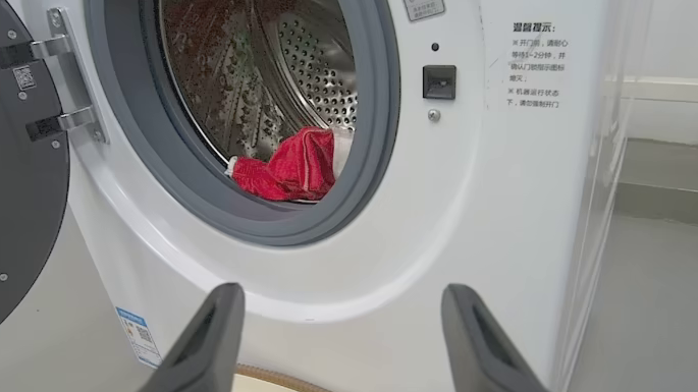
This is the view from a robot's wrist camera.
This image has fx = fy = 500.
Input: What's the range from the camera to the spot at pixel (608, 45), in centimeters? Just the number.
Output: 26.1
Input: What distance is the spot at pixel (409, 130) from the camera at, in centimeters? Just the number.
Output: 34.8
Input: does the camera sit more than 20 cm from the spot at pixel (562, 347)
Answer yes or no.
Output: yes
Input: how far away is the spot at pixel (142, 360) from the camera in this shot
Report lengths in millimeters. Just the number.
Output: 720
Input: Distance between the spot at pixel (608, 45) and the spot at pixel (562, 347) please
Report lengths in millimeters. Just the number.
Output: 227
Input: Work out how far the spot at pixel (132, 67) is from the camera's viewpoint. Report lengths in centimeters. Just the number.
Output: 49.0
